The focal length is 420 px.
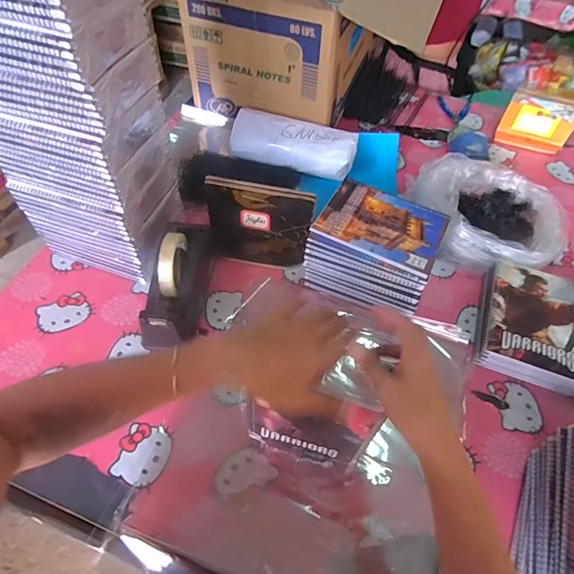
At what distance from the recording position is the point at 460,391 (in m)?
0.65

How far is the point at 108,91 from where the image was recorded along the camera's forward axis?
1.687 ft

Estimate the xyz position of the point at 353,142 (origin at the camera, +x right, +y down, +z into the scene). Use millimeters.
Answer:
(145, -316, 911)

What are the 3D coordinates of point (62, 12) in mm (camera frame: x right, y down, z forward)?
(-226, -277, 419)

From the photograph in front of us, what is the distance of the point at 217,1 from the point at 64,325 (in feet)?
2.29

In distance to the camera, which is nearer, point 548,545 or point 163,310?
point 548,545

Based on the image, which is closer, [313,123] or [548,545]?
[548,545]

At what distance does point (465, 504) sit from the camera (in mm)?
336

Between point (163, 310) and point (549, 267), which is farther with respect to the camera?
point (549, 267)

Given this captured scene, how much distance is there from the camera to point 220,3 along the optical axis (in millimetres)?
842

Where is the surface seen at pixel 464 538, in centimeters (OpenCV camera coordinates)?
(14.1, 20.1, 33.1)

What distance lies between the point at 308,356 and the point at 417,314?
1.240 ft

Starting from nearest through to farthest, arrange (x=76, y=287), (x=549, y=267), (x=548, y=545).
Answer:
(x=548, y=545), (x=76, y=287), (x=549, y=267)

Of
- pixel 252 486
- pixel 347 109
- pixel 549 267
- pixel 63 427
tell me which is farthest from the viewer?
pixel 347 109

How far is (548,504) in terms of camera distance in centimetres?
48.9

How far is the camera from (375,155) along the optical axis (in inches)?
38.07

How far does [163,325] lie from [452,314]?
0.49 meters

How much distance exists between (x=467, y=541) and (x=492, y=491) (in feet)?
0.98

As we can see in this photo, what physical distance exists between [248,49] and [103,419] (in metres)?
0.82

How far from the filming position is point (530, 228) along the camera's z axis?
852mm

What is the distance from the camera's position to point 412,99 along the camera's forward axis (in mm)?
1163

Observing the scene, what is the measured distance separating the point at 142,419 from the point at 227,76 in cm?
76.3

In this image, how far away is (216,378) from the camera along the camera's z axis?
0.38 metres
